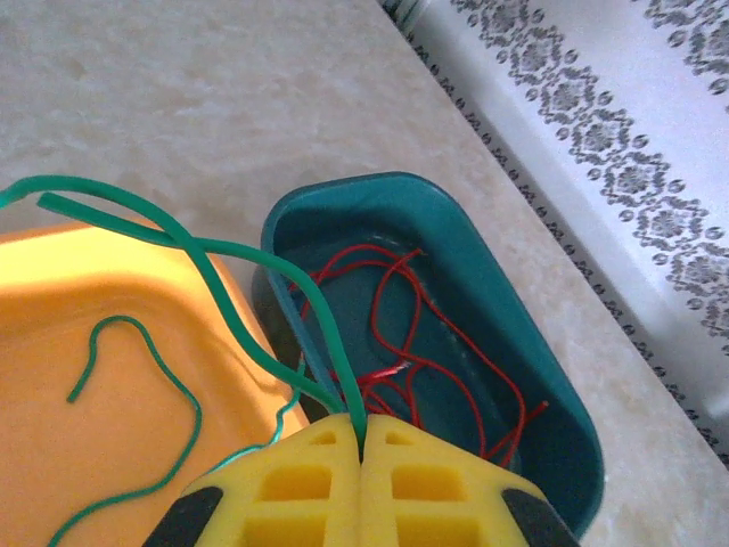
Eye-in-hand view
- please estimate depth for point (210,129)
(in m)
- Depth: 0.332 m.
- How far is the orange tray @ (46,433) from where the picture was taken (m)?
- 0.204 m.
- the camera and point (160,238) less than 0.06 m apart?
- nope
- Point (387,388) to the orange tray @ (46,433), how far (m)?
- 0.191 m
- Does point (406,111) sit beyond the 0.21 m mark from the camera?
- yep
- Less than 0.69 m between the lens and point (387,388)?
- yep
- Estimate depth: point (81,463). (in m)
- Depth: 0.205 m.
- Is it the case that point (353,423) lies farther from the camera than point (532,440)?
- nope
